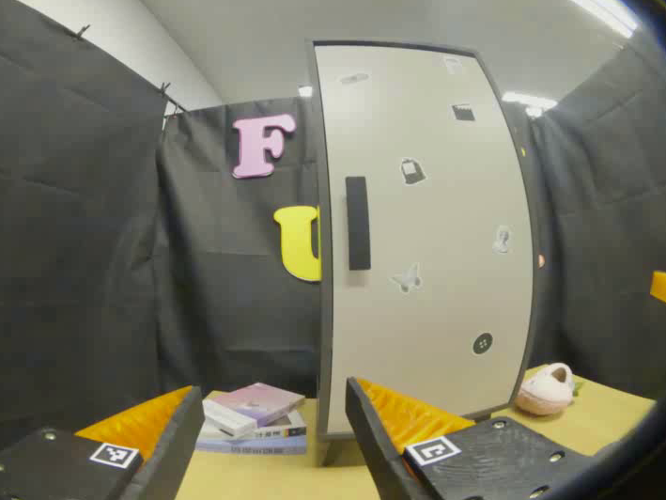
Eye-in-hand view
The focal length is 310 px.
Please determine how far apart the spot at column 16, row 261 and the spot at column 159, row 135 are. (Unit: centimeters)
99.8

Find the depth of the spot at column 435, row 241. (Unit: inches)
18.3

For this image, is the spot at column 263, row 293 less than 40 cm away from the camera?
no

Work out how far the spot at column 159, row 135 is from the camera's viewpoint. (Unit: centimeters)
116.8

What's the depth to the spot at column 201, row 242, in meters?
1.095

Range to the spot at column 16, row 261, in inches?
17.6

